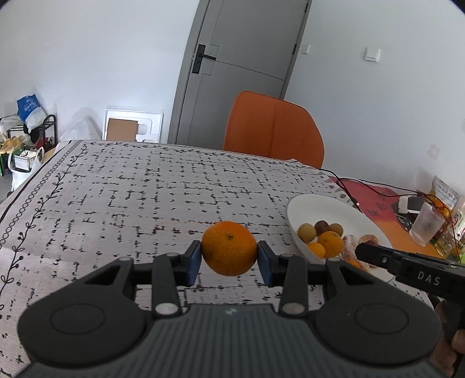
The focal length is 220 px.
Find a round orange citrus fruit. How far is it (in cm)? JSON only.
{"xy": [228, 244], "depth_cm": 13.3}
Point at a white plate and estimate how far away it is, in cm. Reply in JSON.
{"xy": [310, 209], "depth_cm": 34.8}
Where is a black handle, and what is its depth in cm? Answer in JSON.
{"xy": [197, 62], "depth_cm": 137.0}
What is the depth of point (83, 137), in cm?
121.1
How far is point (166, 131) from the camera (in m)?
1.61
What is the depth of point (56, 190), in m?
0.25
